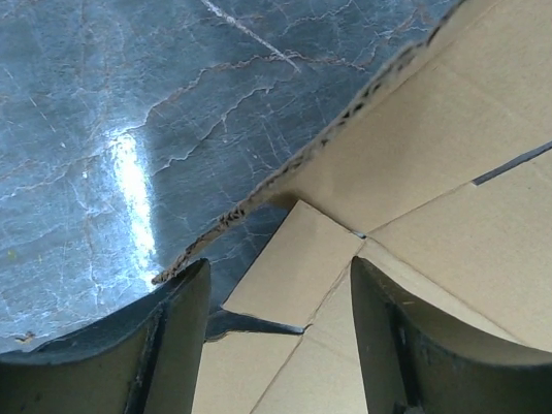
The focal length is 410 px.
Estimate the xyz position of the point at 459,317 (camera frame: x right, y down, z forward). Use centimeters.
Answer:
(10.1, 6.1, 21.7)

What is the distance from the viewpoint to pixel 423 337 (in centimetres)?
7.8

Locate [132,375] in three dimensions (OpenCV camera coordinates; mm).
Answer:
(-26, 31, 74)

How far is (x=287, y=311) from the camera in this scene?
0.646 ft

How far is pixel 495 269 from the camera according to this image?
20.3cm

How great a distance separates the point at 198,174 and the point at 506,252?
15.5cm

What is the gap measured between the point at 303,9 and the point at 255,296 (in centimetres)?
12.9

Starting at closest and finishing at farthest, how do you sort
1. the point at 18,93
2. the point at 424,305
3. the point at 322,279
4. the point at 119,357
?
the point at 119,357, the point at 424,305, the point at 18,93, the point at 322,279

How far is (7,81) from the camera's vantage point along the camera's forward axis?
0.160 metres

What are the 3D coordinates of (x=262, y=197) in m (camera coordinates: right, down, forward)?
(-0.006, -0.004, 0.185)

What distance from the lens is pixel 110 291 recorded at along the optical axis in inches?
7.29

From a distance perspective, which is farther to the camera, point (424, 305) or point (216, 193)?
point (216, 193)

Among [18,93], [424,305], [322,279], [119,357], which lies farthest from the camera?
[322,279]

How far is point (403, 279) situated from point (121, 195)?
0.141 metres

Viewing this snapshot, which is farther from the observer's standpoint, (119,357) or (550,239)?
(550,239)

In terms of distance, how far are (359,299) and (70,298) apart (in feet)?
0.430

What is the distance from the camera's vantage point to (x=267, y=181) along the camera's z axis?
0.186 metres

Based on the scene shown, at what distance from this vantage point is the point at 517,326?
222 millimetres

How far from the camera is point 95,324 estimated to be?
0.089 meters

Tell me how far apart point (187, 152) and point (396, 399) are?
13.0 centimetres

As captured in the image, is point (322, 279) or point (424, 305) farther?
point (322, 279)

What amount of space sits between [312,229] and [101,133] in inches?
3.87

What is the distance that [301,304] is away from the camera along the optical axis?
7.75 inches
